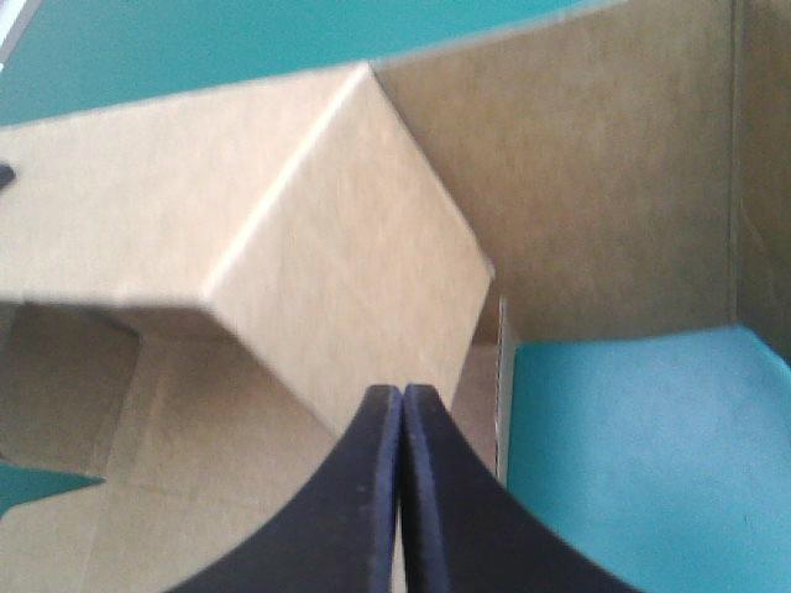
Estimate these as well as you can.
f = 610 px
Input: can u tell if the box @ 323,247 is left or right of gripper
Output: left
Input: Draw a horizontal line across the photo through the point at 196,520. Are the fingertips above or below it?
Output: above
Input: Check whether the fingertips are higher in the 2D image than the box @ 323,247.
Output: no
